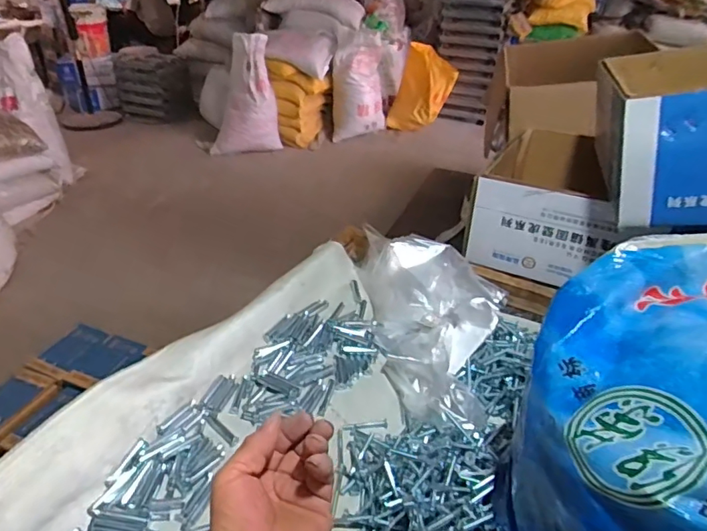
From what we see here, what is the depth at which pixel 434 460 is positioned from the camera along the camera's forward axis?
52.3cm

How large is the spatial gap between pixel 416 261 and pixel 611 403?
55.6cm

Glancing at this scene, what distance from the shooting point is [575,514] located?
314 mm

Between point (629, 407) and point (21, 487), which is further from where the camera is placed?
point (21, 487)

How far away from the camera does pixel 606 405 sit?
0.317 m

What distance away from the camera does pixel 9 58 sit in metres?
2.300

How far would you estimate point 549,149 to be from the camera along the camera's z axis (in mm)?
1110

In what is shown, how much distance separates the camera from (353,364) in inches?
28.62

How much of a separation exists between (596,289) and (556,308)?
33 mm

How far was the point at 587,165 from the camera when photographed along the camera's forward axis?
1048mm

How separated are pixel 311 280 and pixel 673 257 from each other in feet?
1.835

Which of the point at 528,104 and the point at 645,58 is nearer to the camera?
the point at 645,58

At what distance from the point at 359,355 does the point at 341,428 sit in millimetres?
127

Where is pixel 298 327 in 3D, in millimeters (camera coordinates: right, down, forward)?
(-83, 94, 771)

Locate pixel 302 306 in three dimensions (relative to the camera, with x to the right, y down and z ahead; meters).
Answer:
(-0.081, 0.066, 0.814)

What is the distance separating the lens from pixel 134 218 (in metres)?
2.388

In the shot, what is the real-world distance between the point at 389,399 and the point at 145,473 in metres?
0.315

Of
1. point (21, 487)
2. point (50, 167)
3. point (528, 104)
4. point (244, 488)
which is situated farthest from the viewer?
point (50, 167)

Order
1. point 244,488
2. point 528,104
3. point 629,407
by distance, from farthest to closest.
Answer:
point 528,104 → point 244,488 → point 629,407

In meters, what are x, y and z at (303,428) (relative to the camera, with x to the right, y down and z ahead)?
(-0.044, 0.142, 0.448)

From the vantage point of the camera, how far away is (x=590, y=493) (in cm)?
30.5

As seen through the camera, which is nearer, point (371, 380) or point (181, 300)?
point (371, 380)

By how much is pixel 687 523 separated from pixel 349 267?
2.254 ft
